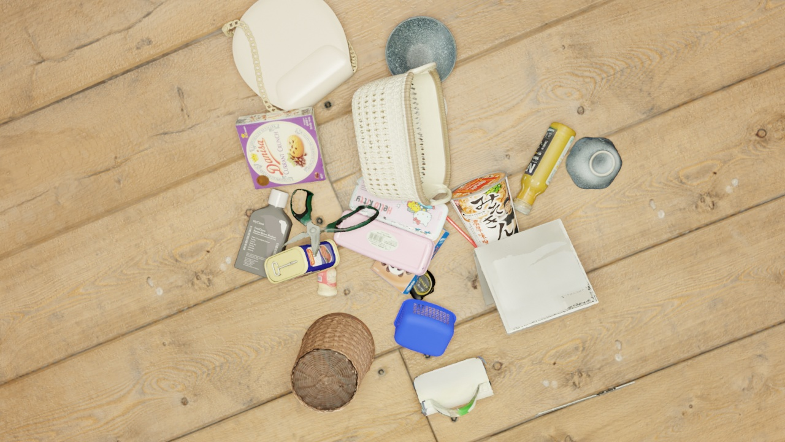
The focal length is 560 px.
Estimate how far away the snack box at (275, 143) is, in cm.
108.7
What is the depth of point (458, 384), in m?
1.05
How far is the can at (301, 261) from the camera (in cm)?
108.4
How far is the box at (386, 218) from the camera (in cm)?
110.0
